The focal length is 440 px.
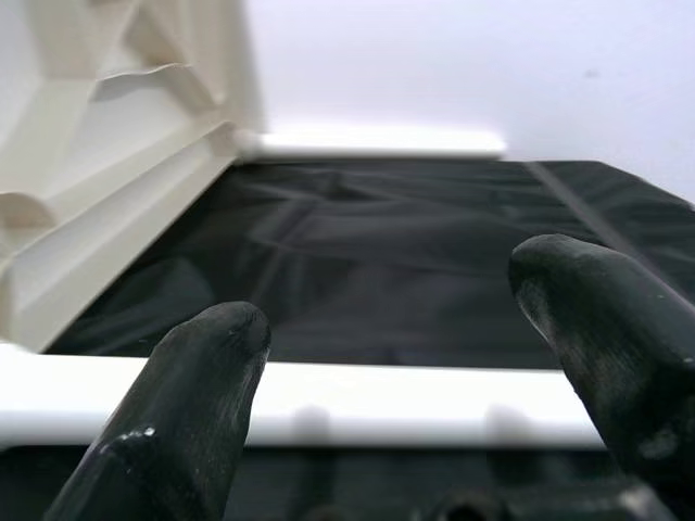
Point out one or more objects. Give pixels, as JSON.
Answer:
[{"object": "leg", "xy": [326, 403]}]

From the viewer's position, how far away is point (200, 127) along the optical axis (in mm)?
498

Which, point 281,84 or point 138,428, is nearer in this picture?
point 138,428

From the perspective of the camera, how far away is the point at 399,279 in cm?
39.2

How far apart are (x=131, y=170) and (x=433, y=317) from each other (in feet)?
0.88

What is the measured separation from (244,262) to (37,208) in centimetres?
17.8

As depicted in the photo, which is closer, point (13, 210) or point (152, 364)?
point (152, 364)

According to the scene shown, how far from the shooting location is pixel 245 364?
0.08 metres

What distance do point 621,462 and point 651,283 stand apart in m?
0.03

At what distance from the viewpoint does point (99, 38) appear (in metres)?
0.27

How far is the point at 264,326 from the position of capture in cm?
9.7

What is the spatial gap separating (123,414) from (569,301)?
2.93 inches

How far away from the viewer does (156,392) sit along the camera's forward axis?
65 mm

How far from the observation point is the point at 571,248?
87 mm

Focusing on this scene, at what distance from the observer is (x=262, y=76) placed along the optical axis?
23.56 inches

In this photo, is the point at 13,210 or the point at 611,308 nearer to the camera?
the point at 611,308

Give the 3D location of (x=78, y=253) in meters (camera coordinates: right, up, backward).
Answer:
(-0.192, 0.001, -0.311)

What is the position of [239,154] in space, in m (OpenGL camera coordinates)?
(-0.154, 0.142, -0.622)
